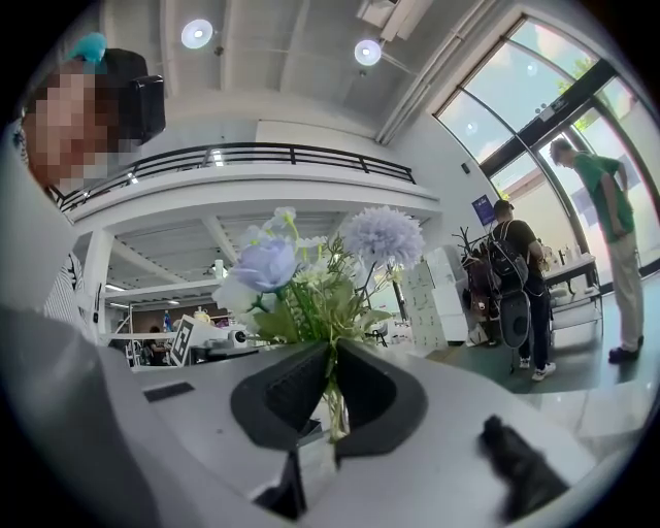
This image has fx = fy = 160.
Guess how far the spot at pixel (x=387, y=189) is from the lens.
226.6 centimetres.

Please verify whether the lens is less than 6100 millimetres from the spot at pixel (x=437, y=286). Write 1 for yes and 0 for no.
1

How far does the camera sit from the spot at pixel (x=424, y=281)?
285.0 centimetres.

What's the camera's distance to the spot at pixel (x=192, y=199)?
131.9 centimetres.

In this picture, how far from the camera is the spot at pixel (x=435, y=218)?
288.1 centimetres.

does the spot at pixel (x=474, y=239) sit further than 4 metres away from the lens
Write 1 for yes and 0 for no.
0

